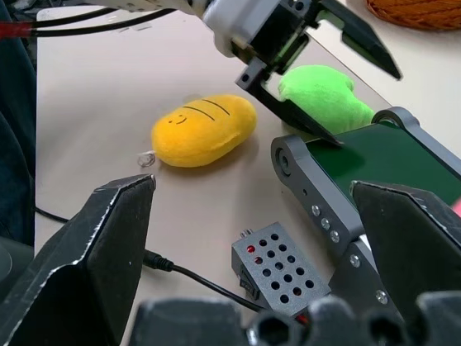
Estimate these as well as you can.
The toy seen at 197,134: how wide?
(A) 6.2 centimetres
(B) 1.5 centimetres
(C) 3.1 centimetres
A
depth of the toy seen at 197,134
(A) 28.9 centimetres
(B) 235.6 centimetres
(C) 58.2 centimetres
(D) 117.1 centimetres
A
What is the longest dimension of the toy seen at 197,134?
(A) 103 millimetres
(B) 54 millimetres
A
